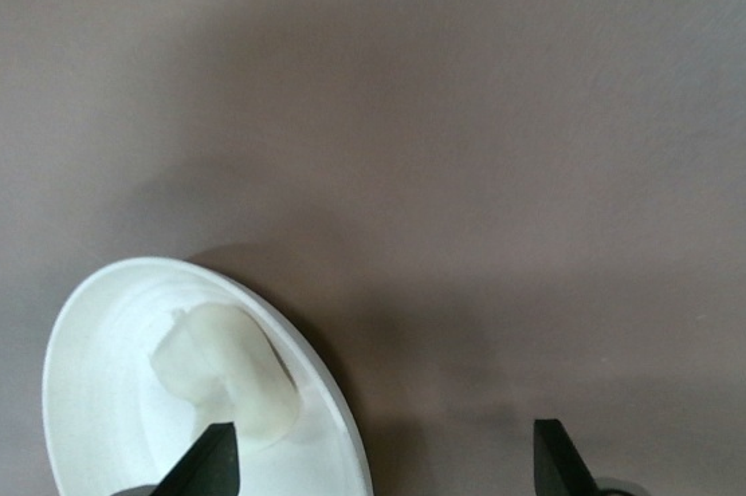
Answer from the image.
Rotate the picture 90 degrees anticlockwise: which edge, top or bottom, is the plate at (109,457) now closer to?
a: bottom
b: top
a
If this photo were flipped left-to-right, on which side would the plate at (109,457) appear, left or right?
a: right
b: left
a
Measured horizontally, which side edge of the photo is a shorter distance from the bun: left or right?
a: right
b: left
b
